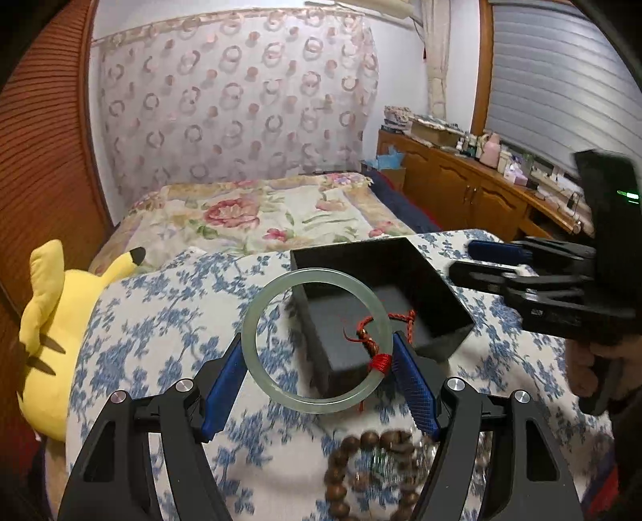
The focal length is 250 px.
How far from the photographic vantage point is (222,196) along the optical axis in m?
1.14

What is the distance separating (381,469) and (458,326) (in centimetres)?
13.5

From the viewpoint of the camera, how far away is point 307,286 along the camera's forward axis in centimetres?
25.3

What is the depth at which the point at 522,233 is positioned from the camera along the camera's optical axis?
100.2 centimetres

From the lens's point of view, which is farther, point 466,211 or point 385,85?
point 385,85

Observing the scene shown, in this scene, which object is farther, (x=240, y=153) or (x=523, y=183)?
(x=240, y=153)

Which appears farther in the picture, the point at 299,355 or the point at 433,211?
the point at 433,211

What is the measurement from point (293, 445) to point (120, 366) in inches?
7.24

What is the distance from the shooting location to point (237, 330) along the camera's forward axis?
226 millimetres

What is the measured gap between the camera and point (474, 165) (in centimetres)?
123.7

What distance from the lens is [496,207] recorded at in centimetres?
110.8

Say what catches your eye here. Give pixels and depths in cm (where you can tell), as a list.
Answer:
- blue-flowered white cloth (161, 333): 21.1 cm
- floral quilt (249, 217): 98.1 cm
- yellow plush toy (60, 321)
- pale green translucent jade bangle (257, 317)

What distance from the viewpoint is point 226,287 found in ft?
0.88

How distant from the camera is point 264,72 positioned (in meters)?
1.39

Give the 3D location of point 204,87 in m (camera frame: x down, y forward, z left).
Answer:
(-1.381, 1.305, 0.865)

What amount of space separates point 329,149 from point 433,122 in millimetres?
920

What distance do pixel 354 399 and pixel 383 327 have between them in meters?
0.04

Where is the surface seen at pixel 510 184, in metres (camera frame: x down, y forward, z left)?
(-0.495, 1.011, -1.056)
